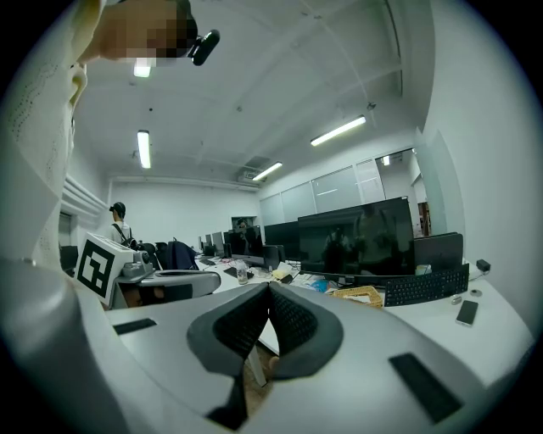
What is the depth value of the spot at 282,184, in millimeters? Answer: Roughly 4056mm from the viewpoint.
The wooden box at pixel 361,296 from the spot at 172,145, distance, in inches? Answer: Roughly 157.1in in a straight line.
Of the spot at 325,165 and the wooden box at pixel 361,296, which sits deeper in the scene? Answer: The more distant is the spot at 325,165.
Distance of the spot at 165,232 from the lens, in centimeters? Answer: Looks like 295.2cm.
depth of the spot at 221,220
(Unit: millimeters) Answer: It's roughly 4084mm from the lens.
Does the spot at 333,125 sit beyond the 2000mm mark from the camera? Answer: yes
